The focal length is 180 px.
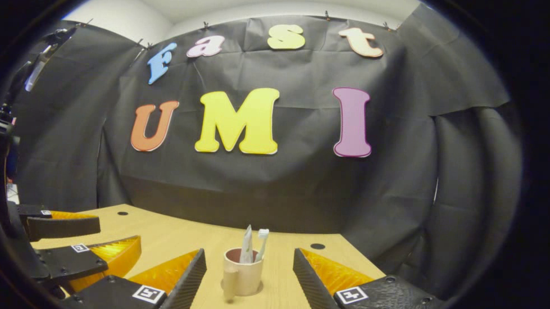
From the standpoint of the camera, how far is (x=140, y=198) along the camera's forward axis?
0.747 meters

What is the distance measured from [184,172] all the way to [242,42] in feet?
2.859

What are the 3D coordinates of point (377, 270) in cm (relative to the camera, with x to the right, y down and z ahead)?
(30.2, 34.6, 34.1)

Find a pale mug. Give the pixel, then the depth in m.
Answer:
(242,274), 0.258 m

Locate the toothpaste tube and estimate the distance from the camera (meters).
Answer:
(246, 243), 0.280 meters

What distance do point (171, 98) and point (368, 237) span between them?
1.249 meters

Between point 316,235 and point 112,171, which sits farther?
point 112,171

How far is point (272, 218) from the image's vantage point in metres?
0.702

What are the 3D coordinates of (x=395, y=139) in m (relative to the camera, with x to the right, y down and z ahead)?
(0.500, -0.085, 0.630)

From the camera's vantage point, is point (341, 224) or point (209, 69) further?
point (209, 69)

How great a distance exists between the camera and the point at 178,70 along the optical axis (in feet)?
2.867

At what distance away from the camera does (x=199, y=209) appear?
2.358 ft

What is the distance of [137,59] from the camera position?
0.919 m

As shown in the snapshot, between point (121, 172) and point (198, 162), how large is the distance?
0.547m

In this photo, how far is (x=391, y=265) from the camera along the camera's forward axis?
22.56 inches

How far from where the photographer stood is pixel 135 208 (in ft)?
2.390

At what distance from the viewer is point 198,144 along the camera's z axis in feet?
2.489

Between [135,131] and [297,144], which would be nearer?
[297,144]

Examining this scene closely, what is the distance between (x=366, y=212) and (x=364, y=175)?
6.95 inches
